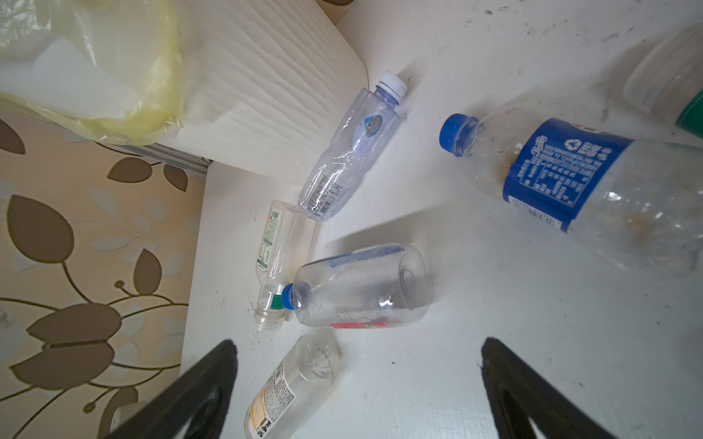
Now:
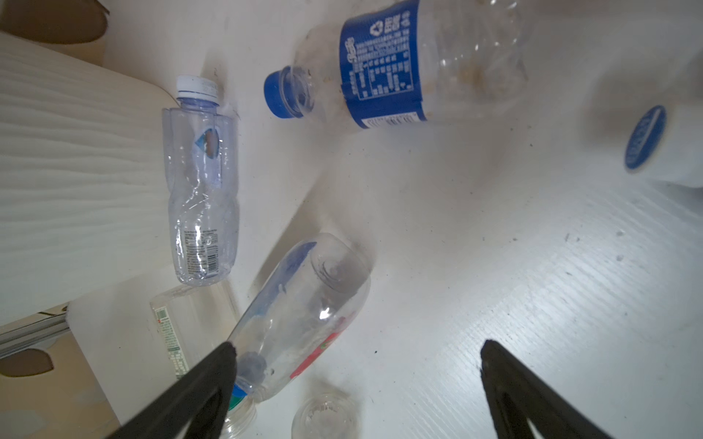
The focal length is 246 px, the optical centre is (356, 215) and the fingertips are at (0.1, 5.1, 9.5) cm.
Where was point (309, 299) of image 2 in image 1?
[381, 283]
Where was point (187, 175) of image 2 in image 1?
[349, 142]
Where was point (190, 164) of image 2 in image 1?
[353, 132]
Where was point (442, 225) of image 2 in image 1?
[518, 319]
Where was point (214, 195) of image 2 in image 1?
[353, 163]
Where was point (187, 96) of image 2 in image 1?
[384, 88]
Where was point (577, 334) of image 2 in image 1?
out of view
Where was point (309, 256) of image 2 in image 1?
[399, 256]
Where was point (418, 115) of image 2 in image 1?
[561, 225]
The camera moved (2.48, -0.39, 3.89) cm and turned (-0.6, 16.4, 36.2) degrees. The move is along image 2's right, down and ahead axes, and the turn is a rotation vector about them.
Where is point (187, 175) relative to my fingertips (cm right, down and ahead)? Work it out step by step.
In image 1: (349, 142)
Lens distortion: small, but non-square pixels can throw off triangulation
Depth by eye ≈ 22.0 cm
Right of the camera ≈ -15.2 cm
Down from the camera ≈ -3.3 cm
From the fingertips = (right, down, depth) - fingertips = (-15.2, -3.3, 22.0) - (0.1, 5.1, 9.5) = (-15.3, -8.4, 12.5) cm
Would the fingertips close on that exact spot? no
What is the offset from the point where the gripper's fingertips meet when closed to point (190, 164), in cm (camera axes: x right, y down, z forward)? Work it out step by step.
In image 1: (353, 132)
Lens distortion: small, but non-square pixels can throw off triangulation
Depth by eye ≈ 21.9 cm
Right of the camera ≈ -14.9 cm
Down from the camera ≈ -4.2 cm
From the fingertips = (right, down, depth) - fingertips = (-14.9, -4.2, 21.9) - (0.1, 5.1, 9.5) = (-15.0, -9.3, 12.4) cm
Would the fingertips close on that exact spot? no
